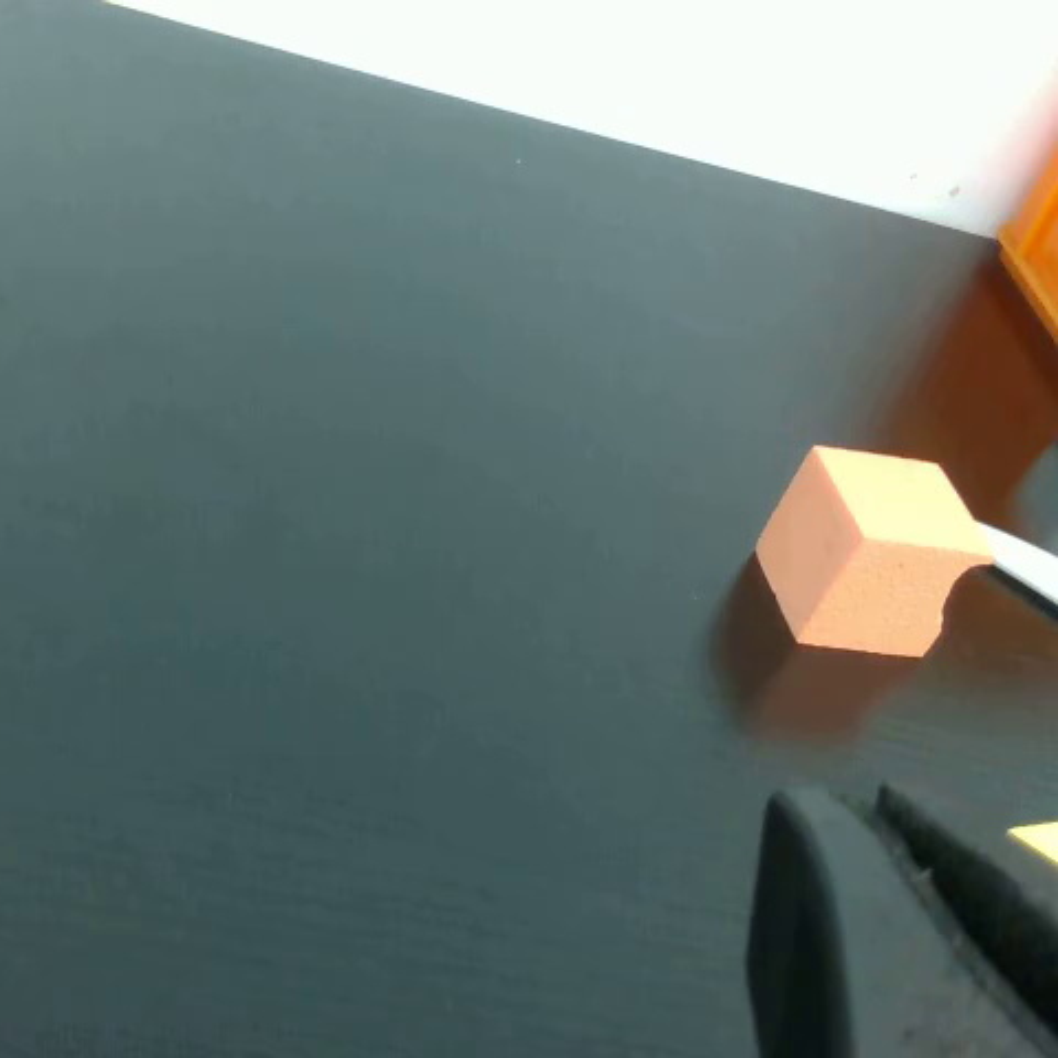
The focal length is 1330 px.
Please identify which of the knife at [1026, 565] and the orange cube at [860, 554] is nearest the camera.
the orange cube
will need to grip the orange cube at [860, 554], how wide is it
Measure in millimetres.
55 millimetres
